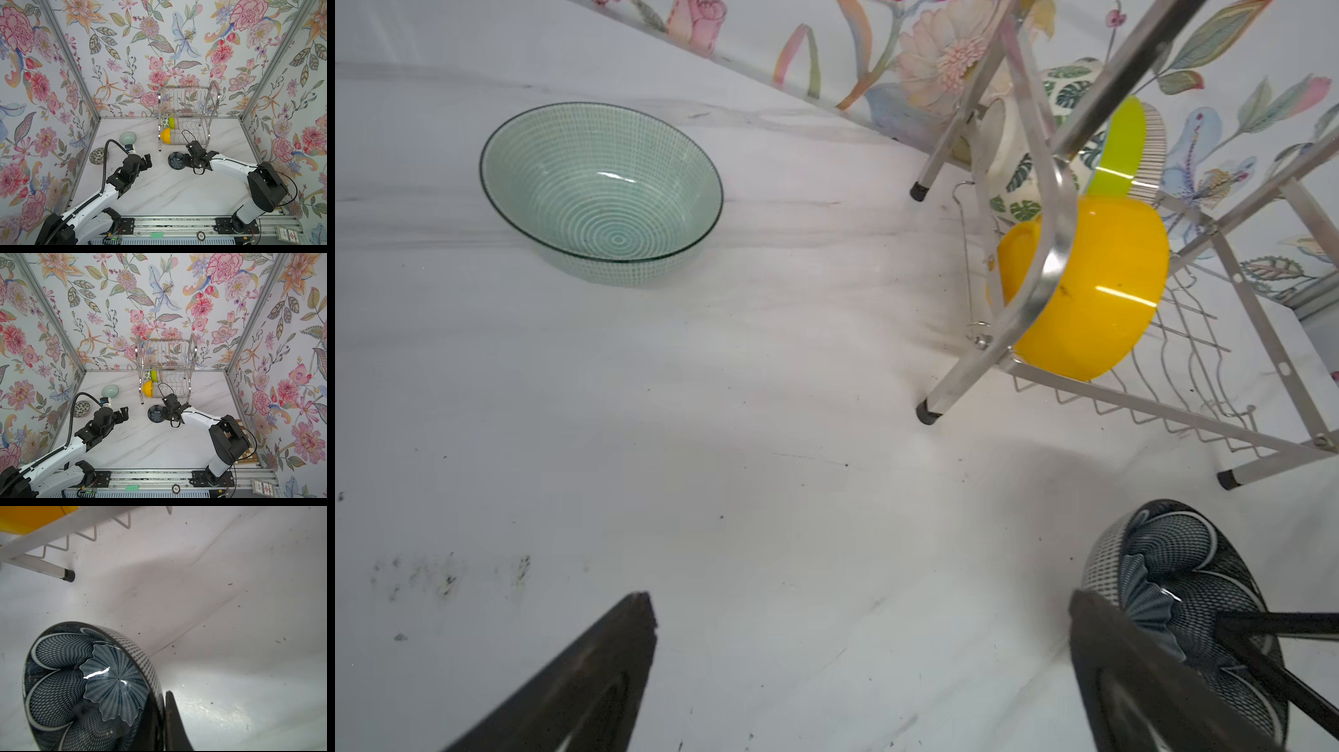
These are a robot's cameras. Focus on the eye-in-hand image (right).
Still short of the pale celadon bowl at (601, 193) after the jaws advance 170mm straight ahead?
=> yes
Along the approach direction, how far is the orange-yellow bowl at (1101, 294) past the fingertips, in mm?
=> about 158mm
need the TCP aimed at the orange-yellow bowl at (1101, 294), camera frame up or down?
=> up
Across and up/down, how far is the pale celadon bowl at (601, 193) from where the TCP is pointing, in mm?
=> 160mm to the left and 61mm up
